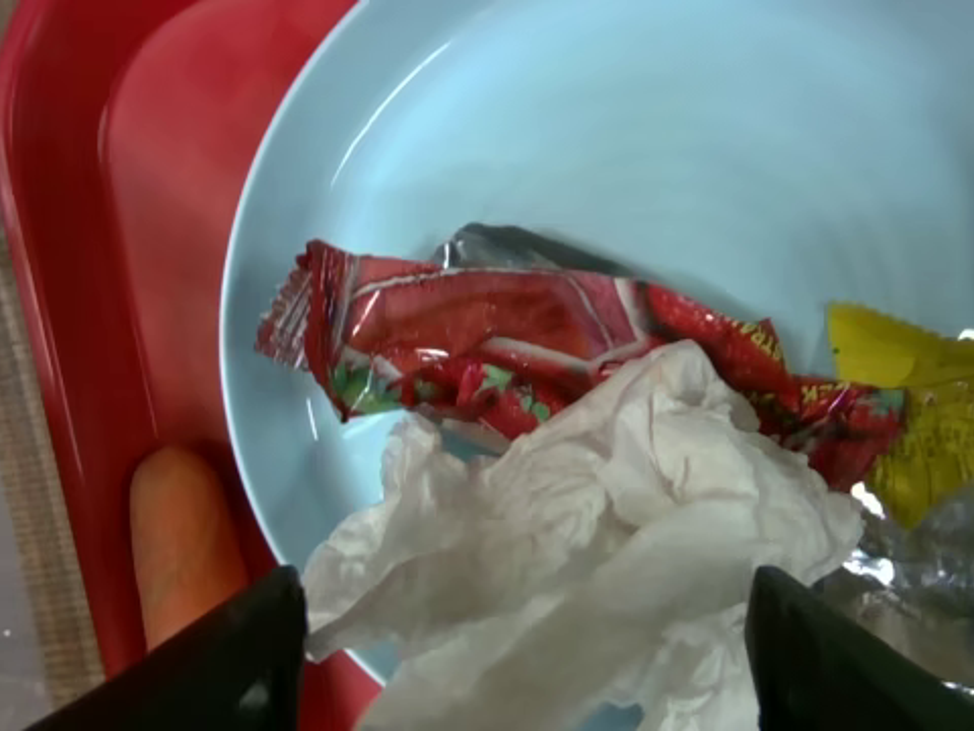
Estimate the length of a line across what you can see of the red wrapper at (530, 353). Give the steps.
Physical size ≈ 12.1 cm
Endpoints: (269, 316), (897, 406)
Apparent size = √((897 − 269)² + (406 − 316)²) = 634 px
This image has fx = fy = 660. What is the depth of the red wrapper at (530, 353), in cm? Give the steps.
Depth = focal length × physical size ÷ apparent size = 660 × 12.1 ÷ 634 = 12.6 cm
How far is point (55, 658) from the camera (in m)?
0.16
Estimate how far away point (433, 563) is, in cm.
10.2
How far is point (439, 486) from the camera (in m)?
0.11
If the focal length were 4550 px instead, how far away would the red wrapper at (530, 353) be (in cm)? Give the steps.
Depth = focal length × physical size ÷ apparent size = 4550 × 12.1 ÷ 634 = 86.8 cm
